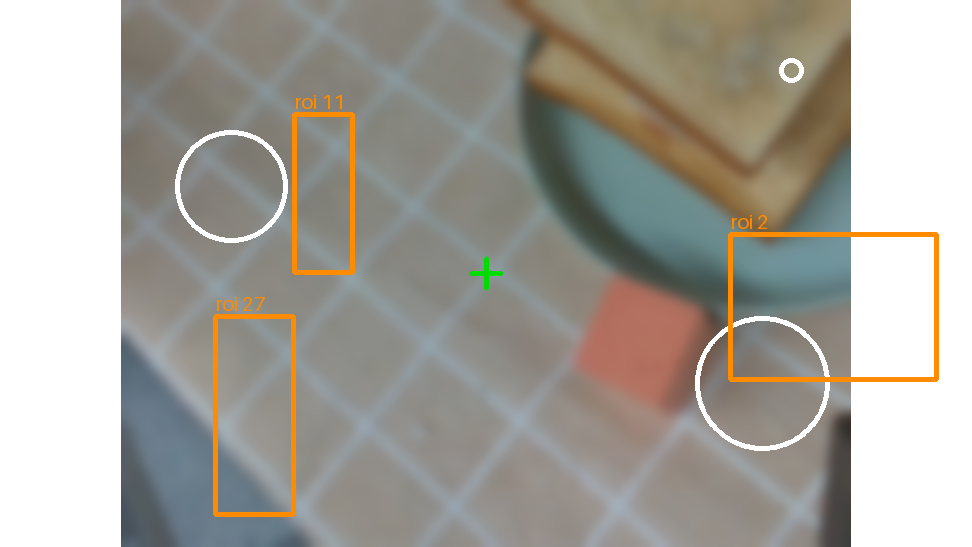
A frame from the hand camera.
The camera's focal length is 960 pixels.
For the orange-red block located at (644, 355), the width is 1.7 in.
